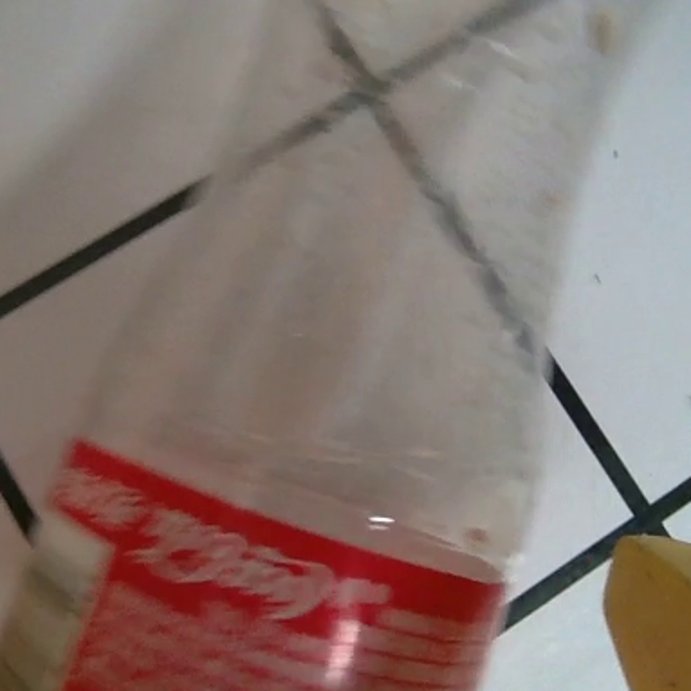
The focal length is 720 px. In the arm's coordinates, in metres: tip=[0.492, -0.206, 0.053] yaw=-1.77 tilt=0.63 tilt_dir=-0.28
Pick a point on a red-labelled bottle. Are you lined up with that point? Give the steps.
Red-labelled bottle: pixel (331, 379)
Where the gripper would land if it went straight down: (281, 570)
Offset right in the image ≈ 0.012 m
Offset up in the image ≈ 0.028 m
Image right, in the arm's axes = (cos(yaw), sin(yaw)) = (cos(-1.77), sin(-1.77)) = (-0.198, -0.980)
Image up, in the arm's axes = (-sin(yaw), cos(yaw)) = (0.980, -0.198)
Move = offset right × image right + offset up × image up = 0.012 × (-0.198, -0.980) + 0.028 × (0.980, -0.198) = (0.025, -0.017) m
New position = tip + move = (0.492, -0.206) + (0.025, -0.017) = (0.517, -0.223) m
Distance to move = √(0.025² + (-0.017)²) = 0.030 m
Lined up (within 0.02 m)? 0.030 ≥ 0.02, so no
